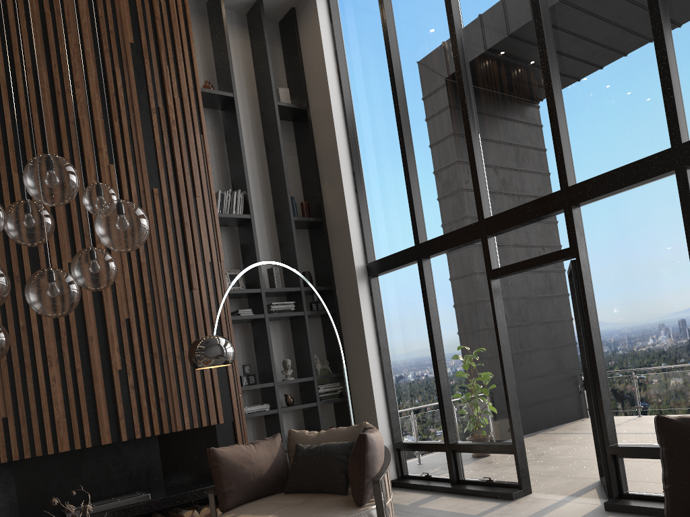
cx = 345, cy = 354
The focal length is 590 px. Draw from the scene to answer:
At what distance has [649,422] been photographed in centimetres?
440

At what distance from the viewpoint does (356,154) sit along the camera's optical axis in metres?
6.78

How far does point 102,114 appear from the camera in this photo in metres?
5.43

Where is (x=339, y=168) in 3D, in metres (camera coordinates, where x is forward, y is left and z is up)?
(6.69, 0.06, 2.11)

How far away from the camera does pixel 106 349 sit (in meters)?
5.24

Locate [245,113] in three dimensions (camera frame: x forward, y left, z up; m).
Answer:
(6.90, 1.16, 2.82)

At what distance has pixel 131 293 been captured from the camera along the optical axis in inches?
212

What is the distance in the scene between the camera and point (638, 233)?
4331 mm

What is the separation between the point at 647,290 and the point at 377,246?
3107mm

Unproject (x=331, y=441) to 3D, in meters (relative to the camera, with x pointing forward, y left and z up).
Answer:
(4.95, 0.11, -0.73)

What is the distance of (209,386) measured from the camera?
18.8 ft

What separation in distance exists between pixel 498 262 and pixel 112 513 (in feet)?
13.2

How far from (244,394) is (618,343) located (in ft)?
12.5

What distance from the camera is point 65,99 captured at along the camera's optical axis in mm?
5265

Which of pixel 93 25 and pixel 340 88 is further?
pixel 340 88

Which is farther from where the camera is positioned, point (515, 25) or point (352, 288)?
point (352, 288)

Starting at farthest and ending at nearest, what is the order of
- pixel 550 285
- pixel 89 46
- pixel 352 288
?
pixel 550 285 → pixel 352 288 → pixel 89 46

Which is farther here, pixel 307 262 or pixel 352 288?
pixel 307 262

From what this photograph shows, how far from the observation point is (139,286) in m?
5.44

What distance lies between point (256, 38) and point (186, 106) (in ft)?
5.52

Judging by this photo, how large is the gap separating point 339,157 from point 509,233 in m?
2.39

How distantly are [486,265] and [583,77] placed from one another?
65.0 inches

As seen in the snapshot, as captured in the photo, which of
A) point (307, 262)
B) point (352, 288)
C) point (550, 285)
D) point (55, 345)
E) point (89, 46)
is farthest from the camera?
point (550, 285)
